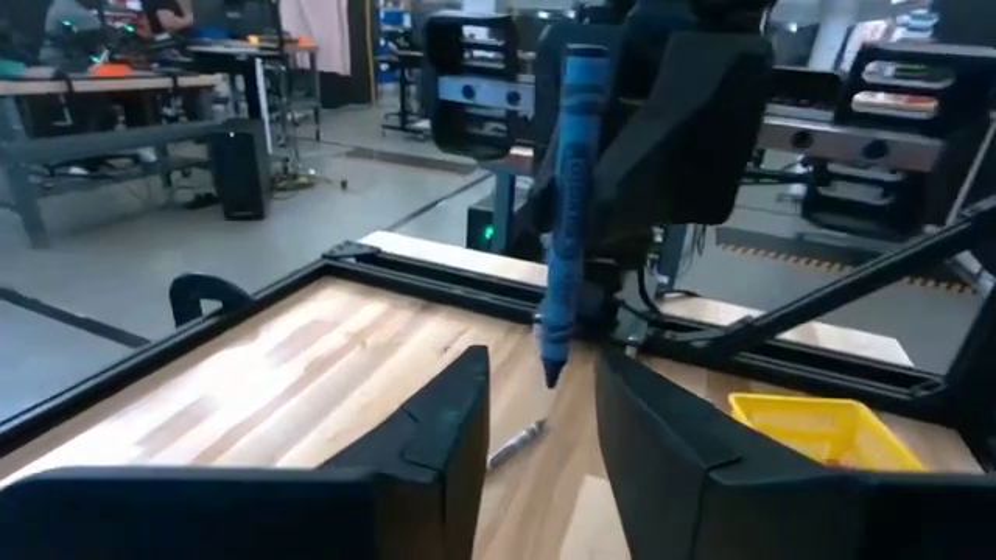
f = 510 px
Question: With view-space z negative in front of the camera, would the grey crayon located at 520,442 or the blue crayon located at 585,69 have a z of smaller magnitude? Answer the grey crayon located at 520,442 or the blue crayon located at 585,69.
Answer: the blue crayon

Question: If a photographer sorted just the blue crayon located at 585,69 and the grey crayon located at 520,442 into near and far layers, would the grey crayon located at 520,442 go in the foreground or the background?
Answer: the background

